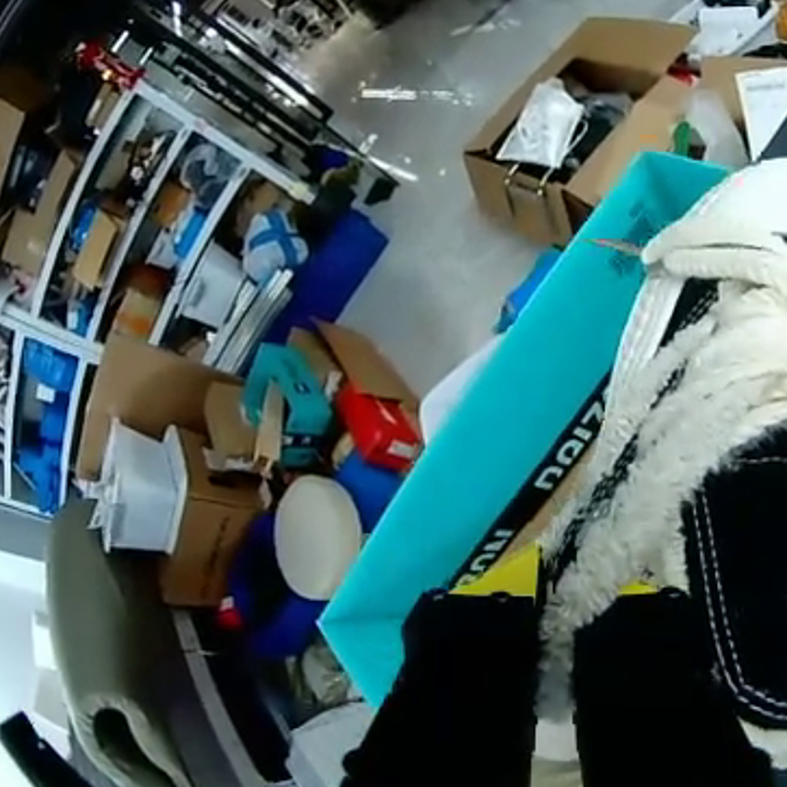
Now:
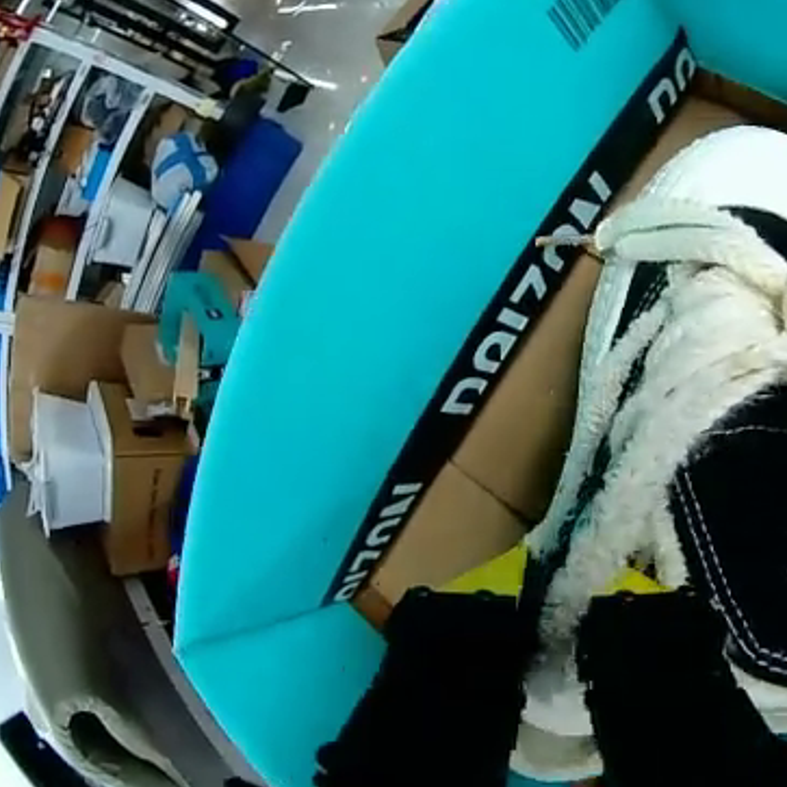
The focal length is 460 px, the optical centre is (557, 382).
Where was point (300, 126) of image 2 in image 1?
[386, 221]
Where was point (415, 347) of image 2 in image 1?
[525, 446]
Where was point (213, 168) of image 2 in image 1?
[304, 250]
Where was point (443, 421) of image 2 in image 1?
[533, 493]
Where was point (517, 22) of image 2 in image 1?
[589, 272]
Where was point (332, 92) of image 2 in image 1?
[417, 189]
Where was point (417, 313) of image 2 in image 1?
[529, 428]
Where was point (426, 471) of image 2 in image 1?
[517, 523]
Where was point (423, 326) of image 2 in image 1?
[531, 435]
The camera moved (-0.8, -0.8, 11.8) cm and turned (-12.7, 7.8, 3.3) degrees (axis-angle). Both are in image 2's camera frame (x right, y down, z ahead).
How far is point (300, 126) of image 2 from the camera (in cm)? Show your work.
In image 1: (386, 221)
Lens distortion: too large to triangulate
Depth by eye ≈ 150.1 cm
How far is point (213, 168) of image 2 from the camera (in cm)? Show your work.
In image 1: (304, 250)
Lens distortion: too large to triangulate
Depth by eye ≈ 125.1 cm
